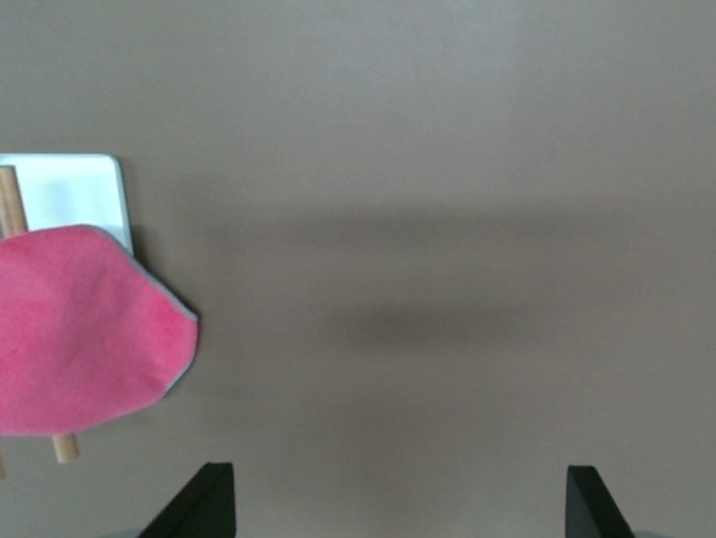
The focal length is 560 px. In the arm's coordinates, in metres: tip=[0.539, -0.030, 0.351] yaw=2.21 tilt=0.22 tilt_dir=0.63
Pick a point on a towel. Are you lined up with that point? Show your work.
Towel: at (58, 337)
Spot straight below the gripper: (428, 213)
Error right in the image ≈ -0.279 m
Error up in the image ≈ -0.067 m
Image right, in the arm's axes = (cos(yaw), sin(yaw)) = (cos(2.21), sin(2.21)) = (-0.597, 0.803)
Image up, in the arm's axes = (-sin(yaw), cos(yaw)) = (-0.803, -0.597)
Move = error right × image right + error up × image up = -0.279 × (-0.597, 0.803) + (-0.067) × (-0.803, -0.597) = (0.220, -0.184) m
Goal = tip + move = (0.539, -0.030) + (0.220, -0.184) = (0.759, -0.214) m
Distance to move = √(0.220² + (-0.184)²) = 0.287 m
Lined up (within 0.02 m)? 0.287 ≥ 0.02, so no
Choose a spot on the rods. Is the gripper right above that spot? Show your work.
Rods: at (7, 200)
Spot straight below the gripper: (428, 213)
Error right in the image ≈ -0.294 m
Error up in the image ≈ 0.038 m
Image right, in the arm's axes = (cos(yaw), sin(yaw)) = (cos(2.21), sin(2.21)) = (-0.597, 0.803)
Image up, in the arm's axes = (-sin(yaw), cos(yaw)) = (-0.803, -0.597)
Move = error right × image right + error up × image up = -0.294 × (-0.597, 0.803) + 0.038 × (-0.803, -0.597) = (0.145, -0.259) m
Goal = tip + move = (0.539, -0.030) + (0.145, -0.259) = (0.684, -0.289) m
Distance to move = √(0.145² + (-0.259)²) = 0.297 m
Lined up (within 0.02 m)? 0.297 ≥ 0.02, so no
